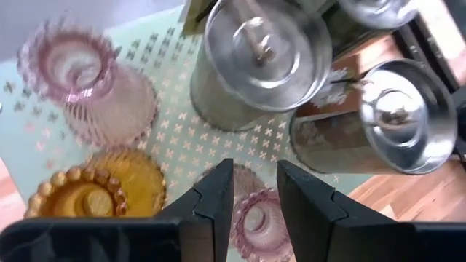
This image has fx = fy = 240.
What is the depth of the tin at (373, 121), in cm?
16.2
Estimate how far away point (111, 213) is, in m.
0.106
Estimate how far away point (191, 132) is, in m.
0.204
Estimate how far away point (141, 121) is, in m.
0.185
